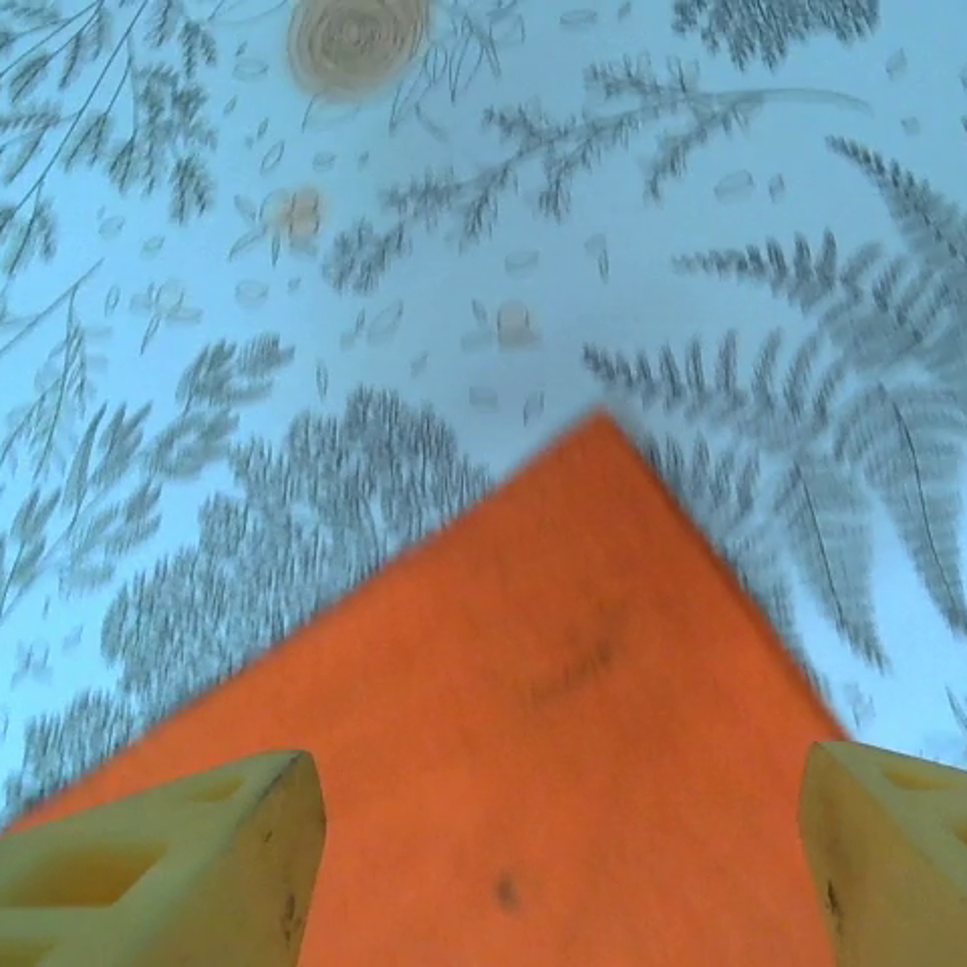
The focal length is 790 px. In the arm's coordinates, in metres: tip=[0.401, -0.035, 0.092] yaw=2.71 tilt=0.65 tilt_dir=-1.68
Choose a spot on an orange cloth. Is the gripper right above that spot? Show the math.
Orange cloth: pixel (557, 724)
Where the gripper would land: (640, 709)
Gap right in the picture ≈ -0.018 m
Gap up in the picture ≈ -0.003 m
Picture right, in the arm's axes = (cos(yaw), sin(yaw)) = (cos(2.71), sin(2.71)) = (-0.908, 0.418)
Picture up, in the arm's axes = (-sin(yaw), cos(yaw)) = (-0.418, -0.908)
Move = gap right · picture right + gap up · picture up = -0.018 · (-0.908, 0.418) + (-0.003) · (-0.418, -0.908) = (0.018, -0.005) m
Target = tip + move = (0.401, -0.035) + (0.018, -0.005) = (0.419, -0.040) m
Length of the move = √(0.018² + (-0.005)²) = 0.019 m
Lined up (within 0.02 m)? 0.019 < 0.02, so yes
